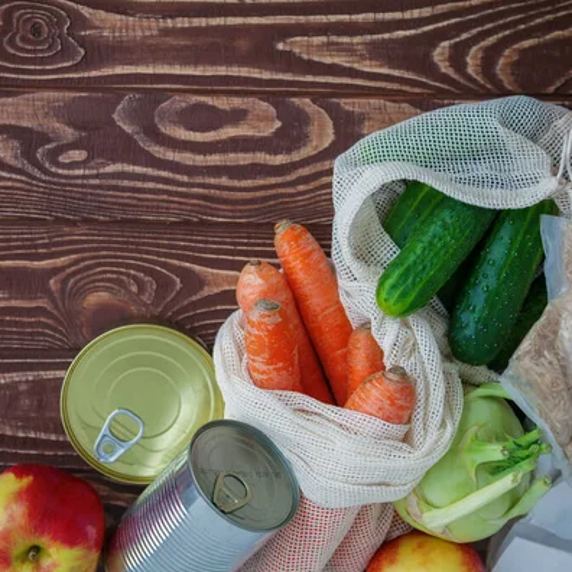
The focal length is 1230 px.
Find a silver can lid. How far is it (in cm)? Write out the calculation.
Location: (243, 475)
Endpoints: (200, 429), (288, 522)
Size in pixels = √((288 − 200)² + (522 − 429)²) = 128 px
Physical size ≈ 7.3 cm
Depth = focal length × physical size ÷ size in pixels = 1230 × 7.3 ÷ 128 = 70.1 cm
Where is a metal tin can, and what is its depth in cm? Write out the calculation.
Location: (137, 400)
Endpoints: (80, 454), (197, 344)
Size in pixels = √((197 − 80)² + (454 − 344)²) = 161 px
Physical size ≈ 10.2 cm
Depth = focal length × physical size ÷ size in pixels = 1230 × 10.2 ÷ 161 = 77.9 cm
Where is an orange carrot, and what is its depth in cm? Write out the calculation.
Location: (317, 301)
Endpoints: (289, 221), (347, 399)
Size in pixels = √((347 − 289)² + (399 − 221)²) = 187 px
Physical size ≈ 11.5 cm
Depth = focal length × physical size ÷ size in pixels = 1230 × 11.5 ÷ 187 = 75.6 cm
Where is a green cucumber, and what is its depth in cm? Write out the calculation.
Location: (497, 285)
Endpoints: (464, 361), (542, 201)
Size in pixels = √((542 − 464)² + (361 − 201)²) = 178 px
Physical size ≈ 10.5 cm
Depth = focal length × physical size ÷ size in pixels = 1230 × 10.5 ÷ 178 = 72.6 cm
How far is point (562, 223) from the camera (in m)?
0.721
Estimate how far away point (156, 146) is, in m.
0.787
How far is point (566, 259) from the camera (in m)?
0.715
